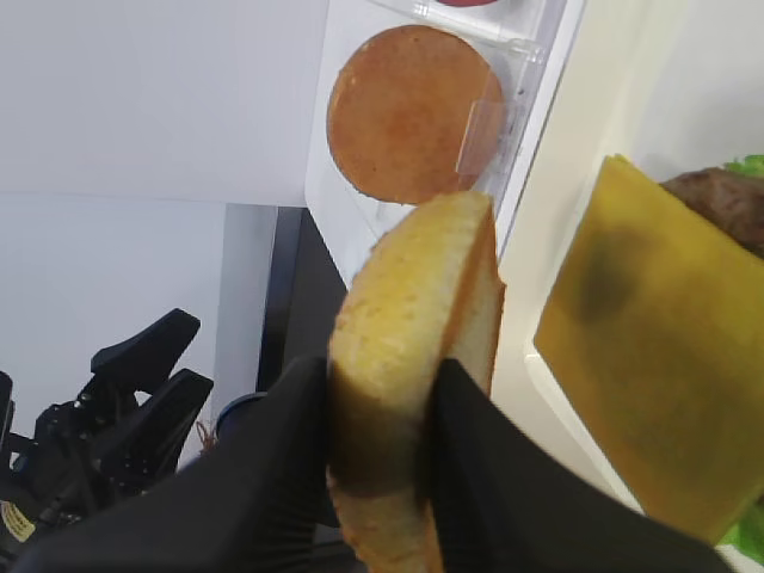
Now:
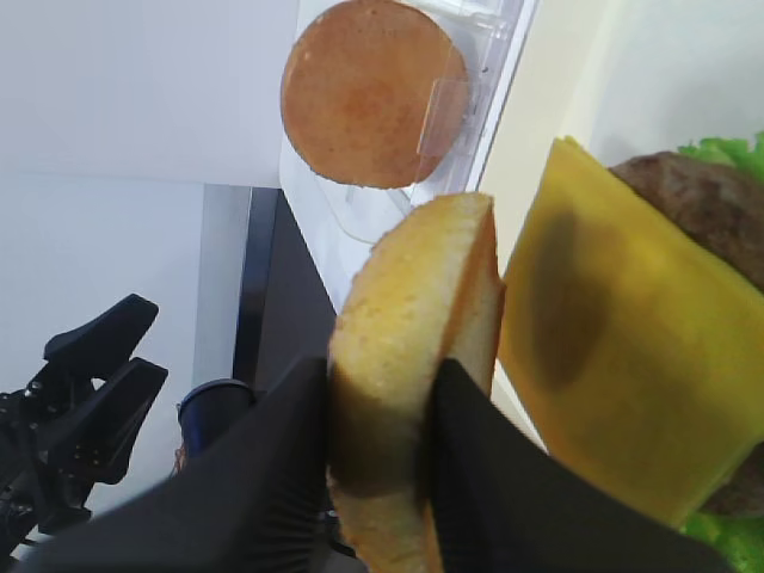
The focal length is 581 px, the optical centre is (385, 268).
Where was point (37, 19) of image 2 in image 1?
[77, 47]
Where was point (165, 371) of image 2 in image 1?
[211, 382]
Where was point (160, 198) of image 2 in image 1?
[184, 218]
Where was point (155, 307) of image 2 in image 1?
[197, 321]
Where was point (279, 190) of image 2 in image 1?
[305, 209]
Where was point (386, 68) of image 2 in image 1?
[427, 92]
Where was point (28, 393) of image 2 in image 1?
[77, 404]
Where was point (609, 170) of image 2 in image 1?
[660, 185]
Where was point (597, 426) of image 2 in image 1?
[652, 426]
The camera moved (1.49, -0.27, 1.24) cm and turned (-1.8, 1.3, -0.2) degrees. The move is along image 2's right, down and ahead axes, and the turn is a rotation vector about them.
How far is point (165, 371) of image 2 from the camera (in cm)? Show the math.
In image 1: (211, 382)
Lens distortion: small
With the camera's turn undone = (211, 382) rotated by (1.8, -1.3, 0.2) degrees = (197, 363)
Shift in x = 197 - 165 = 32 px
Pixels from centre = 197 - 385 = -188 px
Depth = (focal length * move right - pixels from centre * move ahead) / shift = (581 * 1.49 - (-188) * 1.24) / 32 = (865.69 - (-233.12)) / 32 = 1098.81 / 32 = 34.3 cm
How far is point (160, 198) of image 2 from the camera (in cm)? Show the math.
In image 1: (184, 218)
Lens distortion: small
With the camera's turn undone = (184, 218) rotated by (1.8, -1.3, 0.2) degrees = (169, 198)
Shift in x = 169 - 160 = 9 px, too small to triangulate
Estimated depth ~ 134.7 cm
